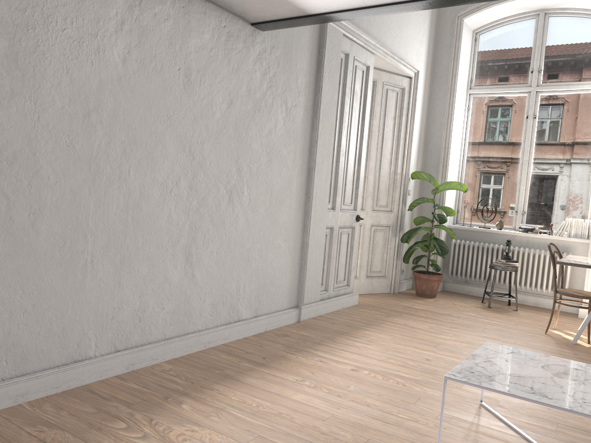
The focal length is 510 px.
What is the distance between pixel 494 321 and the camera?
557cm

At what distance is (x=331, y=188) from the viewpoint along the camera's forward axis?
17.1ft

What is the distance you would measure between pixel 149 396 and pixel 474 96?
6259mm

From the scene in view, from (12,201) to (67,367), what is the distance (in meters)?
0.98

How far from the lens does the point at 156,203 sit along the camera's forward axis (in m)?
3.31

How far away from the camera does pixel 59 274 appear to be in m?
2.80

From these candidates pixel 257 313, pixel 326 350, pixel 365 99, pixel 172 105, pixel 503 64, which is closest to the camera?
pixel 172 105

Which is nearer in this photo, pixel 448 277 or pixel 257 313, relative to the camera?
pixel 257 313

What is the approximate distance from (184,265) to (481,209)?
508cm

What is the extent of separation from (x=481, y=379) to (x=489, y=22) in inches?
244

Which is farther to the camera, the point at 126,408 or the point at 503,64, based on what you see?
the point at 503,64

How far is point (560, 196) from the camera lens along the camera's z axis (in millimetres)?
6744

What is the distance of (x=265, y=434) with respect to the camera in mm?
2548

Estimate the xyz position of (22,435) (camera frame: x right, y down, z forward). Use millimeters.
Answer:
(-1250, 960, 2341)

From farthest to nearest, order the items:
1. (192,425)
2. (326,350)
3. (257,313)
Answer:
(257,313) > (326,350) > (192,425)

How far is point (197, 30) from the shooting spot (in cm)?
344

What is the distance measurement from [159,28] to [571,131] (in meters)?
5.65

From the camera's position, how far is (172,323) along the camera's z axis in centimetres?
354

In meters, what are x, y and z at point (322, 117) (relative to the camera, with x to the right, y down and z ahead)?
(0.26, -1.04, 4.89)

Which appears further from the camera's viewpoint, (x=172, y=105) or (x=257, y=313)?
(x=257, y=313)

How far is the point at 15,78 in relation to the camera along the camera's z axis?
98.3 inches

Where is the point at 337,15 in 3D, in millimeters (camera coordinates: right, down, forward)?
(288, -1445, 3518)

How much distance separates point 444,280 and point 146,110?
541 cm
